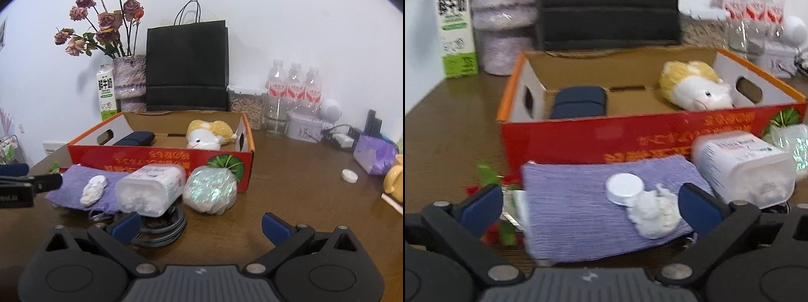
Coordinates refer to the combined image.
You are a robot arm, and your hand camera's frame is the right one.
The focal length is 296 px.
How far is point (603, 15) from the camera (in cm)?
53.3
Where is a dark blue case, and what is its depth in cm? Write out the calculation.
Location: (580, 102)
Edge pixels: (552, 103), (607, 101)
Size in pixels = sqrt((607 - 552)^2 + (103 - 101)^2) = 55 px
Physical size ≈ 7.0 cm
Depth = focal length * physical size / size in pixels = 296 * 7.0 / 55 = 37.7 cm
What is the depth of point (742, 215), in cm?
8.4
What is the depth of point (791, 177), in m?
0.195
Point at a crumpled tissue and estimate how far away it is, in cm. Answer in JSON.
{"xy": [653, 211], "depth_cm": 19.5}
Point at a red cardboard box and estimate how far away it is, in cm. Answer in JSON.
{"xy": [633, 134], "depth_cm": 25.8}
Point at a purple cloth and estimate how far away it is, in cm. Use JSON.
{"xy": [593, 205], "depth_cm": 21.3}
